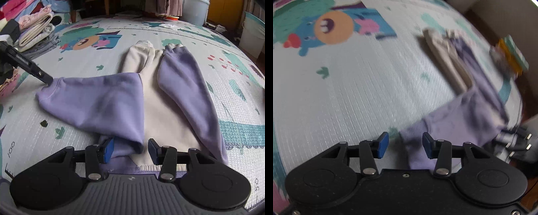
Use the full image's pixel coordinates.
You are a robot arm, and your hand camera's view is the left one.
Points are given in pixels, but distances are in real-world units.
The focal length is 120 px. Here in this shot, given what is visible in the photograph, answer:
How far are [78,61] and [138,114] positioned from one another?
287 mm

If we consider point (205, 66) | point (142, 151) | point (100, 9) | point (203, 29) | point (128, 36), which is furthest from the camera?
point (100, 9)

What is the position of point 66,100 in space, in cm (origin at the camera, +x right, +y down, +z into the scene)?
(-13.2, -2.2, 22.9)

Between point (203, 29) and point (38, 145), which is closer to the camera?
point (38, 145)

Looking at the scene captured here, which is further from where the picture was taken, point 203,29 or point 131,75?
point 203,29

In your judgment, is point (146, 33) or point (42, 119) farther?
point (146, 33)

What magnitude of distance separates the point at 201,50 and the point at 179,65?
0.926 ft

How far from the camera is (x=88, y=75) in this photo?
11.50 inches

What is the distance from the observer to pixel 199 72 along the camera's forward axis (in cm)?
26.7

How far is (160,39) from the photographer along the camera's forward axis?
0.47 m

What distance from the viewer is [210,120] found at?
0.18 meters

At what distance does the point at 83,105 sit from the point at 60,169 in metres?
0.18

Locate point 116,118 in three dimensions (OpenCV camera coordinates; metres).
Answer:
(-0.019, 0.010, 0.172)

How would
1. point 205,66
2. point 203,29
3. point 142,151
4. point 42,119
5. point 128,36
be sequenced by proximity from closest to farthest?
point 142,151 → point 42,119 → point 205,66 → point 128,36 → point 203,29

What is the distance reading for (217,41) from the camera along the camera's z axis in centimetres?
62.1

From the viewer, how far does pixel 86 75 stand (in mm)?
292

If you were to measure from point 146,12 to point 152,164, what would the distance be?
47.83 inches

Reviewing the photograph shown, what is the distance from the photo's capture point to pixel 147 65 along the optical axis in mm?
300

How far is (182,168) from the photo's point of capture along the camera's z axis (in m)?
0.14

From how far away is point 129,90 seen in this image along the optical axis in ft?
0.68

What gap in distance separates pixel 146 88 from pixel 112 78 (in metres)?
0.07

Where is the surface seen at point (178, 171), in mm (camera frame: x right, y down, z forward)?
(65, 80, 140)

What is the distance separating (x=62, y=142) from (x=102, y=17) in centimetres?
128.8
